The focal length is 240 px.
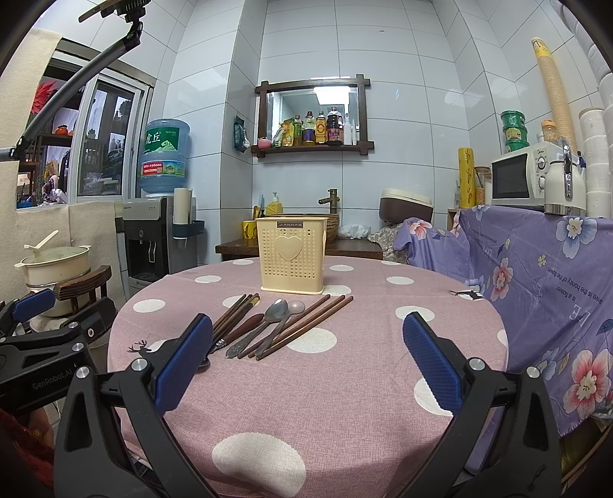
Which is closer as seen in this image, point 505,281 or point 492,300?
point 505,281

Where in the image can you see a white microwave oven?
[523, 178]

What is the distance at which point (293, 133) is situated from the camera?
132.5 centimetres

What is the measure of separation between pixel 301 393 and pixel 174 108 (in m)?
1.59

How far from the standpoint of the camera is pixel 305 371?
234 mm

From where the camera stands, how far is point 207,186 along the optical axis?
114.1cm

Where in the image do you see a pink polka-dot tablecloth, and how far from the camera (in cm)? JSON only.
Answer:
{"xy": [345, 383], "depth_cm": 21.1}

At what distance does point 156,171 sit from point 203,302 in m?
0.87

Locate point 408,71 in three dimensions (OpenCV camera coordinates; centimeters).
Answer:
(70.2, -121.9, 118.1)

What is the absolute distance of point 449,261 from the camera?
876mm

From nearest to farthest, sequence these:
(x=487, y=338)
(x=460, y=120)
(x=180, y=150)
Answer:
1. (x=487, y=338)
2. (x=180, y=150)
3. (x=460, y=120)

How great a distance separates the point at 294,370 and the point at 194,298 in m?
0.29

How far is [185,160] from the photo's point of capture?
1079 mm

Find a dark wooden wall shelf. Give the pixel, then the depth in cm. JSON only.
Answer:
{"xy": [312, 148], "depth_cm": 133.0}

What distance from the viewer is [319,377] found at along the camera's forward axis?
0.22m

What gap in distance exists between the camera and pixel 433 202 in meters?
1.32

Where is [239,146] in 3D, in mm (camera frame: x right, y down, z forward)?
(-380, -566, 1202)

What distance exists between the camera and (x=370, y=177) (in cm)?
137.3

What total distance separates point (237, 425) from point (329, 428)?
0.08 metres

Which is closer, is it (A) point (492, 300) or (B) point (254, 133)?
(A) point (492, 300)

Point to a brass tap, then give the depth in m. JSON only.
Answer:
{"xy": [330, 199], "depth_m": 1.329}
